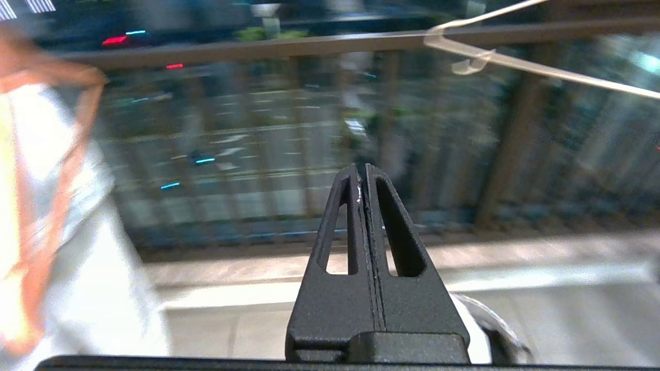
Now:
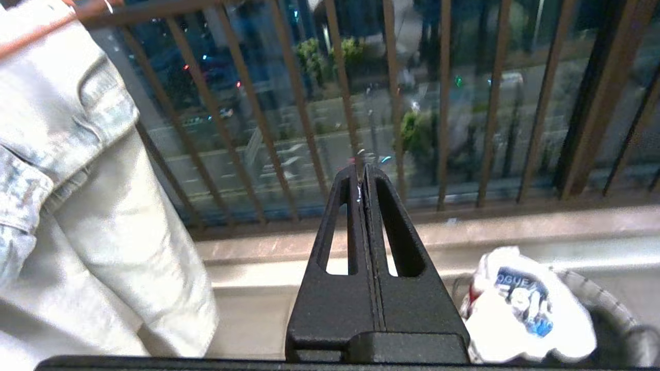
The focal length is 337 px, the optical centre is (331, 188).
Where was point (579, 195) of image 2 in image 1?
[487, 232]
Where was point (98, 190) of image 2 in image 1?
[69, 249]
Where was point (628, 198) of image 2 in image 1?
[523, 236]
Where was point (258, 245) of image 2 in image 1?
[208, 268]
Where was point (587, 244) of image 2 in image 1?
[491, 271]
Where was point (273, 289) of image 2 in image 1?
[221, 307]
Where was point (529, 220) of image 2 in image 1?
[449, 252]
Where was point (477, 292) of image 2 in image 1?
hidden
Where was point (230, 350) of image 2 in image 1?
hidden
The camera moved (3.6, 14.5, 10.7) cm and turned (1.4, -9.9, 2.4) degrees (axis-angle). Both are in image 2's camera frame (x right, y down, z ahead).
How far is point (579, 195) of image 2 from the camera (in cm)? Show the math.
Same point in image 1: (487, 232)
Lens distortion: small
Without the rotation = (487, 232) rotated by (-1.4, 9.9, -2.4) degrees = (568, 237)
Parallax in y = 237 − 195 = 42 px
Pixels from centre = 237 − 188 = 49 px
Depth = (focal length × move down − pixels from centre × move ahead) / parallax = (337 × 14.5 − 49 × 10.7) / 42 = (4886.5 − 524.3) / 42 = 4362.2 / 42 = 103.9 cm
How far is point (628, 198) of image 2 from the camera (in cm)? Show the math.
Same point in image 1: (523, 236)
Lens distortion: small
Without the rotation = (523, 236) rotated by (-1.4, 9.9, -2.4) degrees = (613, 241)
Parallax in y = 241 − 198 = 43 px
Pixels from centre = 241 − 188 = 53 px
Depth = (focal length × move down − pixels from centre × move ahead) / parallax = (337 × 14.5 − 53 × 10.7) / 43 = (4886.5 − 567.1) / 43 = 4319.4 / 43 = 100.5 cm
